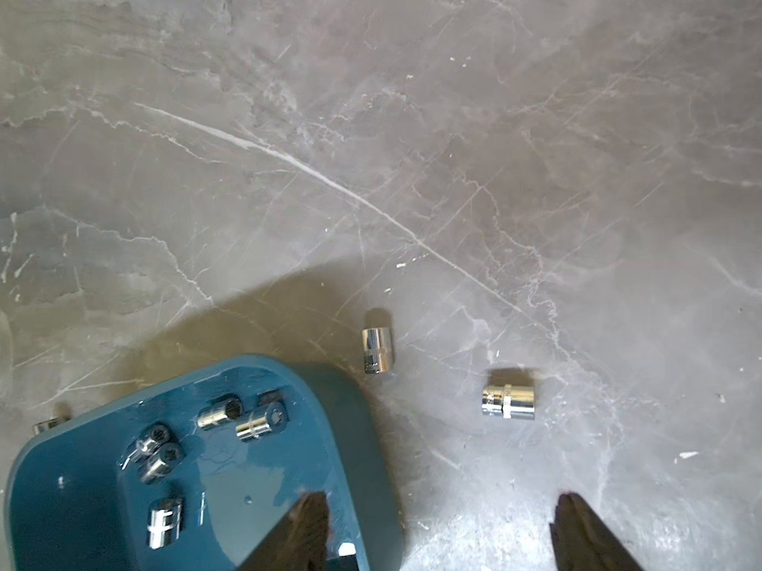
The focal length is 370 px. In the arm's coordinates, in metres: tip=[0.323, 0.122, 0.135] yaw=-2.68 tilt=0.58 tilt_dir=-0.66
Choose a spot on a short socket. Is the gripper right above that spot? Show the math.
Short socket: at (508, 402)
Where the gripper would land: (488, 409)
Offset right in the picture ≈ 0.011 m
Offset up in the picture ≈ 0.004 m
Picture right, in the arm's axes = (cos(yaw), sin(yaw)) = (cos(-2.68), sin(-2.68)) = (-0.895, -0.445)
Picture up, in the arm's axes = (-sin(yaw), cos(yaw)) = (0.445, -0.895)
Move = offset right × picture right + offset up × picture up = 0.011 × (-0.895, -0.445) + 0.004 × (0.445, -0.895) = (-0.008, -0.008) m
Goal = tip + move = (0.323, 0.122) + (-0.008, -0.008) = (0.315, 0.114) m
Length of the move = √((-0.008)² + (-0.008)²) = 0.011 m
Lined up (within 0.02 m)? 0.011 < 0.02, so yes
